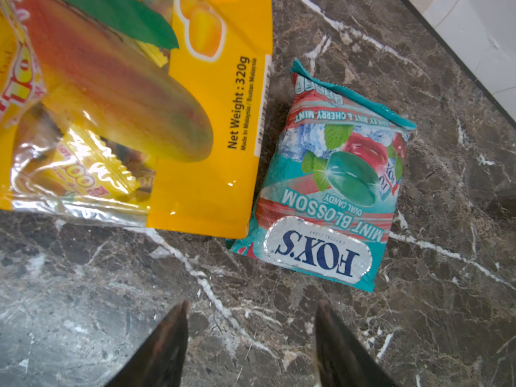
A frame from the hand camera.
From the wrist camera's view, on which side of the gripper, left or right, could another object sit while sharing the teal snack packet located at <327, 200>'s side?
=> right
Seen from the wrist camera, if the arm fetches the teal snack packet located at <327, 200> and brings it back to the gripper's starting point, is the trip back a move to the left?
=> yes
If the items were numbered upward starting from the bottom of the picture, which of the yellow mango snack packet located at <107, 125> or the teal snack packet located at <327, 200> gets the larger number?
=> the yellow mango snack packet
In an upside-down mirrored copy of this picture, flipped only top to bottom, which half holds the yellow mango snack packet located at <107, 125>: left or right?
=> left
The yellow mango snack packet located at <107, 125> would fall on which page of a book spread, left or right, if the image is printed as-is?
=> left
